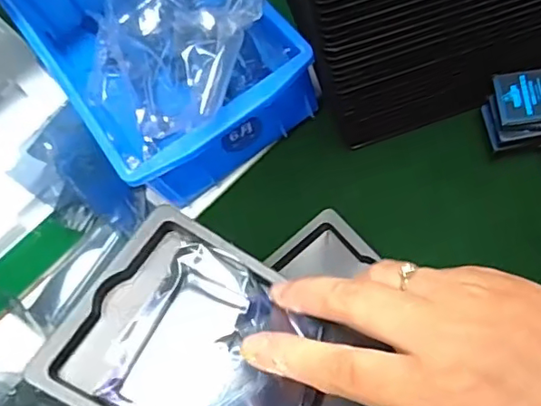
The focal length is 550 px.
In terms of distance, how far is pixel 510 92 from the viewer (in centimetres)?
32.7

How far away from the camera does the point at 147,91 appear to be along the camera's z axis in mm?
426

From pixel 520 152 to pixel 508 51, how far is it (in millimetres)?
64

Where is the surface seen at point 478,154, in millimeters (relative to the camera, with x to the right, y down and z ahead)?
(140, -33, 347)

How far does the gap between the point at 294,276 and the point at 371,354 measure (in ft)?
0.45

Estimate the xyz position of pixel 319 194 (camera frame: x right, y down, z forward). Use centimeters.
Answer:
(3.9, -0.5, 39.7)

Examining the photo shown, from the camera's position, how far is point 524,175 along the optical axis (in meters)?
0.34

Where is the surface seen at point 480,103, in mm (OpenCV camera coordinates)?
(140, -66, 346)

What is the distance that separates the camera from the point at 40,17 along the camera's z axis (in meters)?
0.45

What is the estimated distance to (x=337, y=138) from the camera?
0.38 m

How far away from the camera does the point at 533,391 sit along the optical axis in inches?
6.68

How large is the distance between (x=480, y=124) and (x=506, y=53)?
4.6 centimetres

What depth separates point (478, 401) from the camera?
0.17 metres

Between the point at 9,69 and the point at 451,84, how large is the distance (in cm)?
32.2

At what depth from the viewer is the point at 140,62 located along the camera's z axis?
17.08 inches

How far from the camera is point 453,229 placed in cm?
35.5
